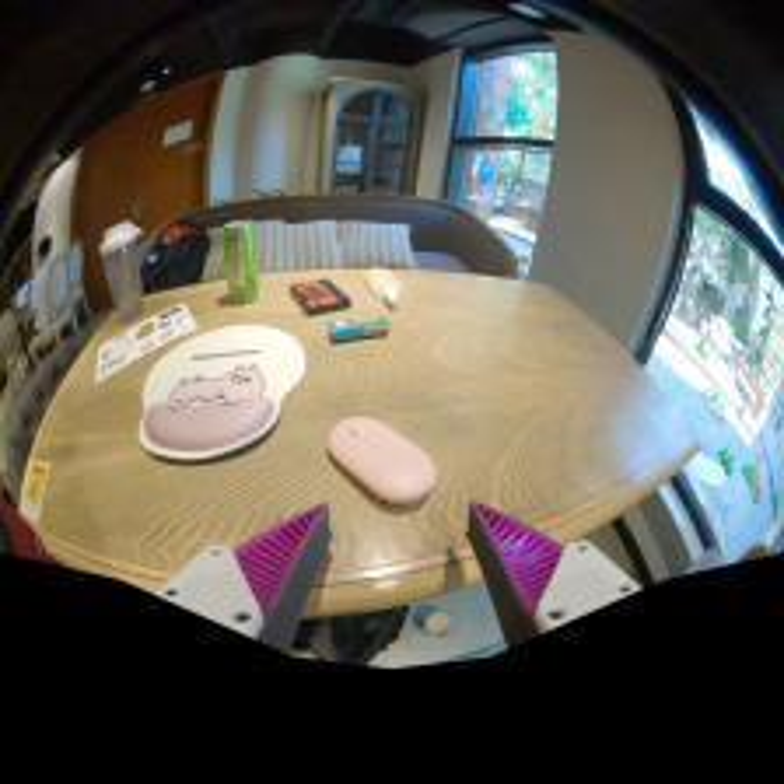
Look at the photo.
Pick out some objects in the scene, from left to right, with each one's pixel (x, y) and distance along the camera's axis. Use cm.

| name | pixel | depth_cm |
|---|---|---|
| black backpack | [180, 264] | 100.8 |
| white plastic object | [215, 586] | 7.0 |
| mouse pad with wrist rest | [215, 393] | 30.8 |
| striped cushion | [215, 260] | 112.7 |
| green bottle | [239, 239] | 41.2 |
| striped cushion | [281, 246] | 111.8 |
| black and orange box | [320, 295] | 49.1 |
| striped cushion | [362, 246] | 120.5 |
| white plastic object | [379, 281] | 54.3 |
| pink computer mouse | [383, 460] | 24.7 |
| white plastic object | [435, 624] | 61.0 |
| white plastic object | [582, 579] | 7.0 |

